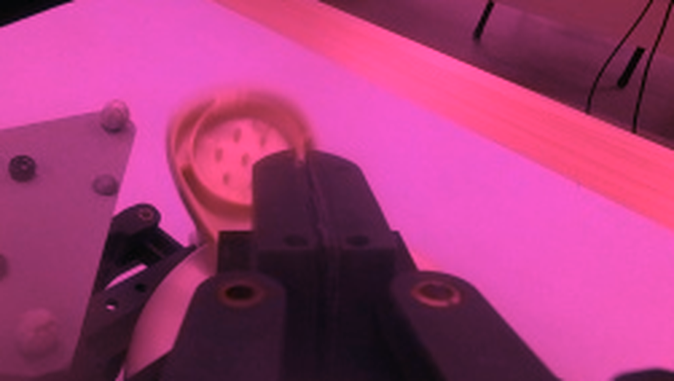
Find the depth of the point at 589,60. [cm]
172.6 cm.
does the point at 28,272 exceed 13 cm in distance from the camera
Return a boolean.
False
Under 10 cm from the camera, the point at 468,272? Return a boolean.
False
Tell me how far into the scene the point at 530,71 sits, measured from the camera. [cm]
167.7 cm.
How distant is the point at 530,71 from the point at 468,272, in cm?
151.0 cm.
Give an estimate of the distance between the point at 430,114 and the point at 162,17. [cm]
22.7 cm.
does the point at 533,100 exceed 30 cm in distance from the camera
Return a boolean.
True
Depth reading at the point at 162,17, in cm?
44.6 cm.
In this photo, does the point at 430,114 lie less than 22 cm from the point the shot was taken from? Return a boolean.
False
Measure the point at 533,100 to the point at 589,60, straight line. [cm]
143.5 cm.
